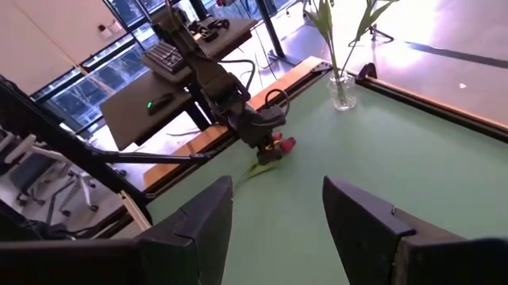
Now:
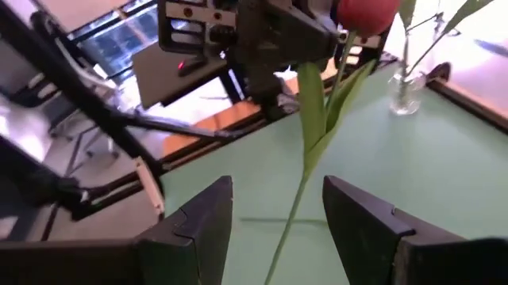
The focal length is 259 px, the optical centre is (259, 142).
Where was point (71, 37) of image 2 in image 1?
[32, 100]
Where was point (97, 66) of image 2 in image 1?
[62, 124]
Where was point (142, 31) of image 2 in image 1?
[104, 83]
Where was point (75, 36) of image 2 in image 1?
[36, 99]
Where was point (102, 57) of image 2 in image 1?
[67, 114]
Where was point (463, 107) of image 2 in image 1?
[389, 94]
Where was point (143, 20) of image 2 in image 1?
[103, 72]
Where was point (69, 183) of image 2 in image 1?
[57, 229]
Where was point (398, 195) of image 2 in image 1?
[351, 173]
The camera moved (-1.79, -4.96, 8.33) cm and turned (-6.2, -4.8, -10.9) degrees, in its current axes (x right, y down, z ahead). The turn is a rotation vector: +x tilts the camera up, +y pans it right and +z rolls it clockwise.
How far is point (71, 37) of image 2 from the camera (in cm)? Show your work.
Same point in image 1: (32, 100)
Lens distortion: small
Without the rotation = (32, 100) rotated by (6.2, 4.8, 10.9) degrees = (75, 35)
Parallax in x = 75 - 71 = 4 px, too small to triangulate
Estimated depth ≈ 271.7 cm
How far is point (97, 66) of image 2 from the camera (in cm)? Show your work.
Same point in image 1: (62, 124)
Lens distortion: small
Without the rotation = (62, 124) rotated by (6.2, 4.8, 10.9) degrees = (100, 64)
Parallax in x = 100 - 97 = 3 px, too small to triangulate
Estimated depth ≈ 259.0 cm
